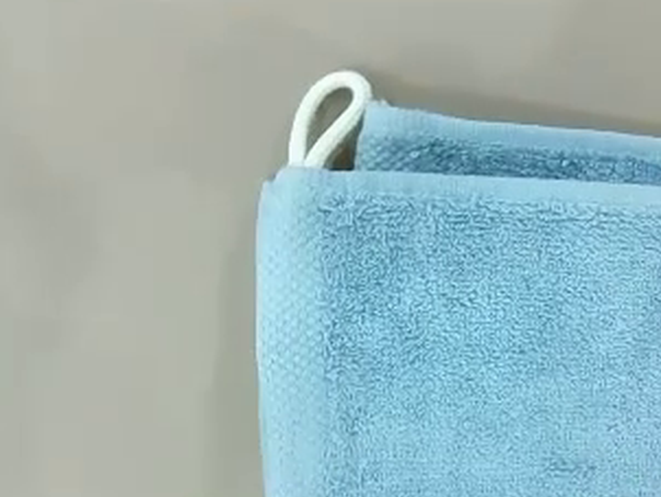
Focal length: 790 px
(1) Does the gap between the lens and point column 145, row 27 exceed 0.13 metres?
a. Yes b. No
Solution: a
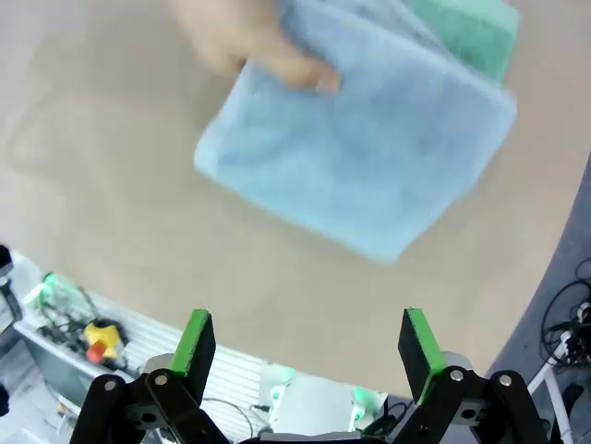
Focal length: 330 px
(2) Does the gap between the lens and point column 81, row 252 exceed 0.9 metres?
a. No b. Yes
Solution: a
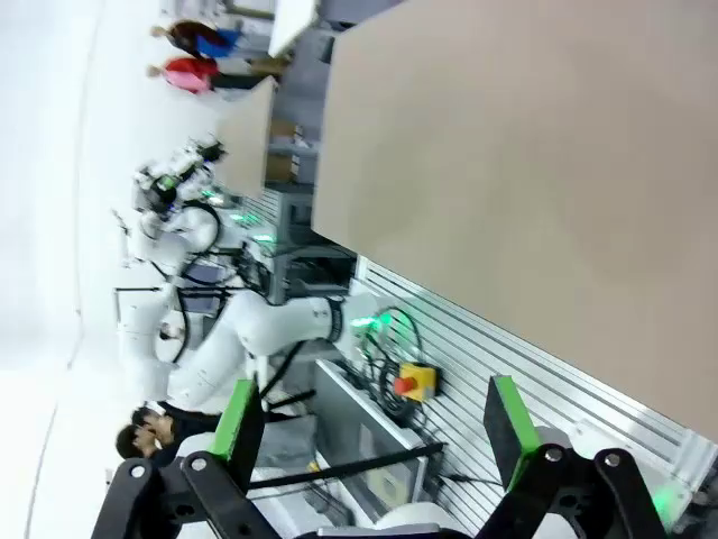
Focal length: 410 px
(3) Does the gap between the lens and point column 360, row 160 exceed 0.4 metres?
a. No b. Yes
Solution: b
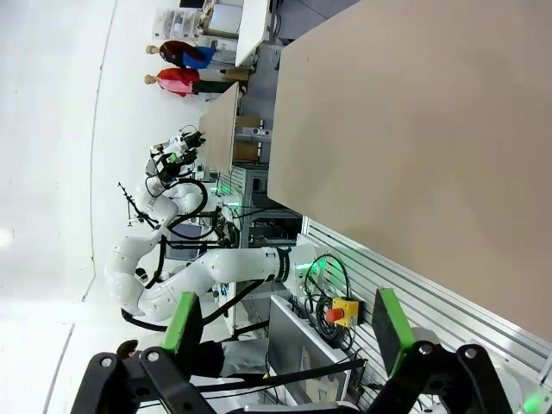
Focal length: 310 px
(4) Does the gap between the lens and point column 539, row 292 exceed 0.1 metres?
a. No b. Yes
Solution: b
